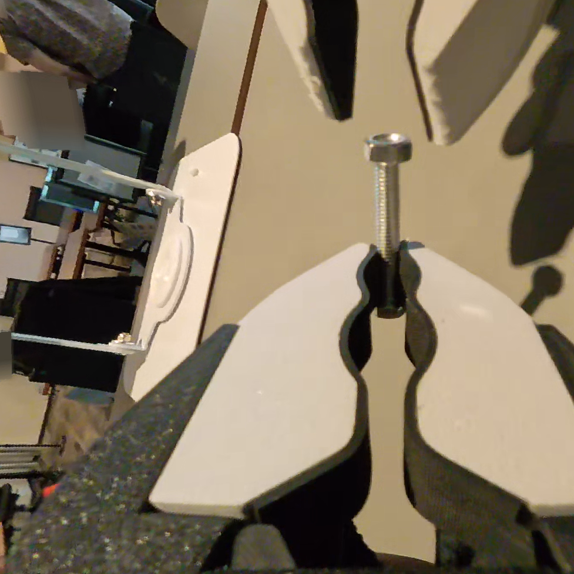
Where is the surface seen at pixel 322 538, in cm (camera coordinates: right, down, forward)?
(0.6, 4.0, 7.5)

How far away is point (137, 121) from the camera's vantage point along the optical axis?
8.451 ft

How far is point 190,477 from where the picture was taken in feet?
0.234

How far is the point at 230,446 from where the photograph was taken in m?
0.075

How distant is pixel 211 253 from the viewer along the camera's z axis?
36.8 cm

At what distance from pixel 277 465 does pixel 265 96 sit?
1.076ft

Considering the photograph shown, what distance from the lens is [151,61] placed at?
238.8 cm

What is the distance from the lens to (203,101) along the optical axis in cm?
48.7

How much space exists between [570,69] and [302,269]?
0.158m

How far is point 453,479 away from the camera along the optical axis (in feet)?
0.211

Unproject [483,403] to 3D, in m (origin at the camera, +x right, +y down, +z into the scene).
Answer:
(0.033, 0.020, 0.074)

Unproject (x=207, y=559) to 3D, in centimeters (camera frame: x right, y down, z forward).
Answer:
(-0.9, 3.4, 6.1)

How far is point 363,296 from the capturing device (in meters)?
0.104

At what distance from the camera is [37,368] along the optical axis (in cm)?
259.3
